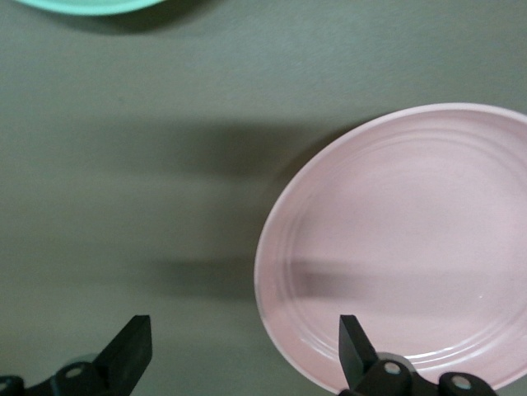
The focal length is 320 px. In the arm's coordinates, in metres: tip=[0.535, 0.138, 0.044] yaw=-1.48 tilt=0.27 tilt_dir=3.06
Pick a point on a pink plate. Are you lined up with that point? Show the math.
Pink plate: pixel (398, 231)
Going straight down, the gripper lands at: (254, 265)
Offset right in the picture ≈ 0.092 m
Offset up in the picture ≈ 0.027 m
Picture right, in the arm's axes = (cos(yaw), sin(yaw)) = (cos(-1.48), sin(-1.48)) = (0.091, -0.996)
Picture up, in the arm's axes = (-sin(yaw), cos(yaw)) = (0.996, 0.091)
Move = offset right × picture right + offset up × picture up = 0.092 × (0.091, -0.996) + 0.027 × (0.996, 0.091) = (0.035, -0.089) m
Goal = tip + move = (0.535, 0.138) + (0.035, -0.089) = (0.570, 0.049) m
Length of the move = √(0.035² + (-0.089)²) = 0.096 m
Lined up (within 0.02 m)? 0.096 ≥ 0.02, so no
